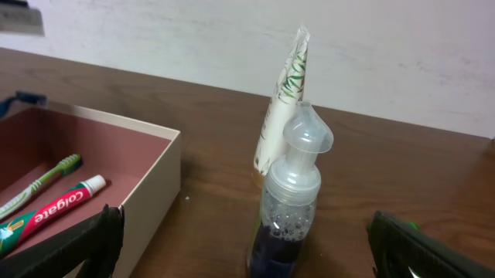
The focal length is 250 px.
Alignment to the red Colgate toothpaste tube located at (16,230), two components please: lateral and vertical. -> For a straight-on approach to the red Colgate toothpaste tube located at (16,230), shift the end effector 212 millimeters left and 102 millimeters down.
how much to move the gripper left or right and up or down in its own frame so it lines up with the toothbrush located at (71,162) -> The alignment correction needed for the toothbrush located at (71,162) in the end effector's frame is 215 millimeters left and 84 millimeters down.
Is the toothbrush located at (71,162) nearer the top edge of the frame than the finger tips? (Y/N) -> Y.
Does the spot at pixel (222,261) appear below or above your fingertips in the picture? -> In the picture, the spot at pixel (222,261) is below the fingertips.
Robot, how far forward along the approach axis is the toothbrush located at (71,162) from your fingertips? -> In the gripper's forward direction, the gap from the tips to the toothbrush located at (71,162) measures 193 millimeters.
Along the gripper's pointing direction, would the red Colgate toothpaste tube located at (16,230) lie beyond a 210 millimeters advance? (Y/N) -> N.
